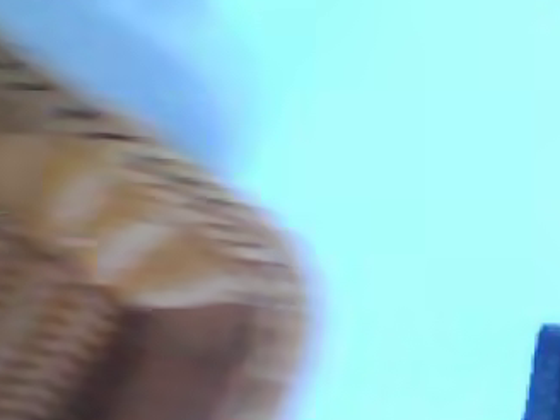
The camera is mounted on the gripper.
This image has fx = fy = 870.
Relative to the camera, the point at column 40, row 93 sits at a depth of 22.4 centimeters.
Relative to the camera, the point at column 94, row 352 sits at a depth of 29.4 centimeters.
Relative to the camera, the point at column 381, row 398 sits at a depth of 30.0 centimeters.
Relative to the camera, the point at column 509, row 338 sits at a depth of 31.8 centimeters.
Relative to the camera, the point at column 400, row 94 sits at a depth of 32.5 centimeters.
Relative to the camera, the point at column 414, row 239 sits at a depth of 31.4 centimeters.
